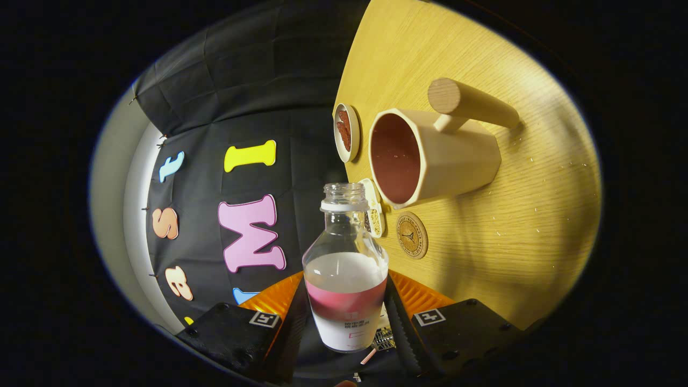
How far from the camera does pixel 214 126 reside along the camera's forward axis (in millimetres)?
783

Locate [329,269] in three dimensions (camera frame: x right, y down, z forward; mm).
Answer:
(-11, 48, 99)

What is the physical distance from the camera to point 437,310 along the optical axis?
0.07 metres

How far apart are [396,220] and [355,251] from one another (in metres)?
0.27

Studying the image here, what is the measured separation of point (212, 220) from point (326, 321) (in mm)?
811

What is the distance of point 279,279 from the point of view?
60.3 cm

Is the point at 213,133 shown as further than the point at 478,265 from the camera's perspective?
Yes

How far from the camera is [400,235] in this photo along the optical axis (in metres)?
0.34

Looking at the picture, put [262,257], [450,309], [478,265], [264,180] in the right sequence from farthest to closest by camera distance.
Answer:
[264,180] > [262,257] > [478,265] > [450,309]

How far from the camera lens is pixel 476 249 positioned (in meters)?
0.17

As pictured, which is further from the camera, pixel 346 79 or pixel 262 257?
pixel 262 257

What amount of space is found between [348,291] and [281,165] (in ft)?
2.48

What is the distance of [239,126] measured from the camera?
79.3 centimetres

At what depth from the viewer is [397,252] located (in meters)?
0.37

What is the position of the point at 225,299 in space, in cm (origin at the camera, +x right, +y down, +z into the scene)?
(-57.2, 52.6, 53.6)

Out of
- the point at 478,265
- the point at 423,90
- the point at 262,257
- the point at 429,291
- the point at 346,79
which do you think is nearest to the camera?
the point at 429,291

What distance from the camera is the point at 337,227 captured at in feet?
0.36

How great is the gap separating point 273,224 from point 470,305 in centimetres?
70.7

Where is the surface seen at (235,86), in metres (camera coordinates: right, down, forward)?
(-0.615, -0.710, 0.603)

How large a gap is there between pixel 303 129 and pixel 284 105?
25.6 centimetres

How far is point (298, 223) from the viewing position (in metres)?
0.68

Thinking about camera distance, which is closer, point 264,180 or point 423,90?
point 423,90

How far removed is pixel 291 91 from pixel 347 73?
1.532 feet
